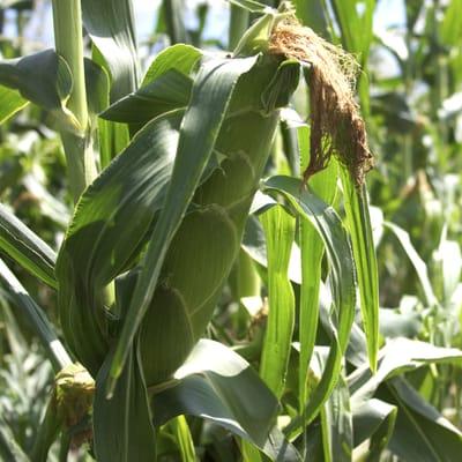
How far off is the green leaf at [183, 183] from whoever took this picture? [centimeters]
69.7 centimeters
